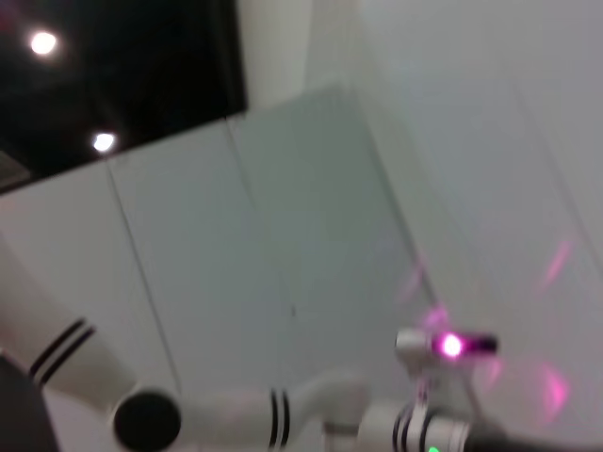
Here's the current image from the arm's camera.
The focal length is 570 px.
Depth reading at the spot at <512, 347> in feet?
3.6
What's the distance from my viewpoint to the spot at <82, 419> in feet?
4.4
What's the distance from my viewpoint to the spot at <13, 137> in feet?
12.5
Give the depth of the spot at <445, 251> relative to the camera. (in feet)
4.1
I'm trying to tell which is farther from the camera, the spot at <138, 166> or the spot at <22, 28>.
spot at <22, 28>
what is distance of the spot at <237, 321> to the camera
(in feet)
4.6
Distance from the spot at <22, 28> to the spot at <82, 419> in feet?
8.2
